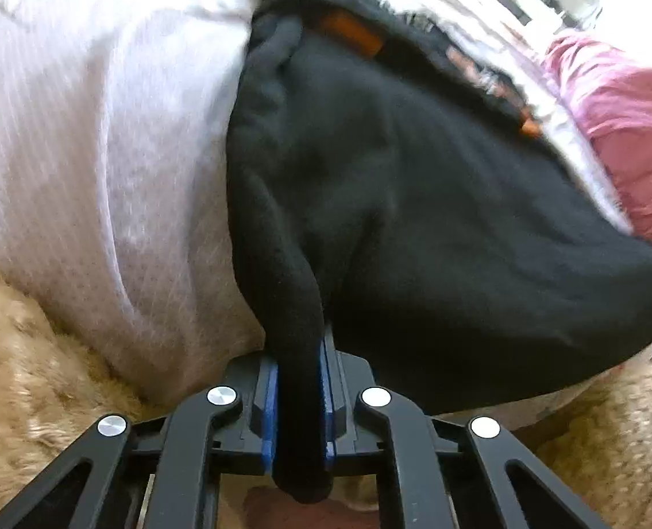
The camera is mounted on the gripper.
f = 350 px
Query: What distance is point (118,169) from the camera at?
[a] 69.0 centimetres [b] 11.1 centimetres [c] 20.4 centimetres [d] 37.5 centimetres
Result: [b] 11.1 centimetres
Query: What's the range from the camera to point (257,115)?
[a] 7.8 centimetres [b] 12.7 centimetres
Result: [b] 12.7 centimetres
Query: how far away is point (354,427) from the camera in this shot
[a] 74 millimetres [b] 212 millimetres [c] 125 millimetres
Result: [a] 74 millimetres
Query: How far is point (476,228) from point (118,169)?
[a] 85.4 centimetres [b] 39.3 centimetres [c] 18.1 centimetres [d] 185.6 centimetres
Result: [c] 18.1 centimetres
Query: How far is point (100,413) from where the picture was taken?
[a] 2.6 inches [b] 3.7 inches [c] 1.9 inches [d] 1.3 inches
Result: [b] 3.7 inches
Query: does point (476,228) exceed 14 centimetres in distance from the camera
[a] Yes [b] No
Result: [a] Yes
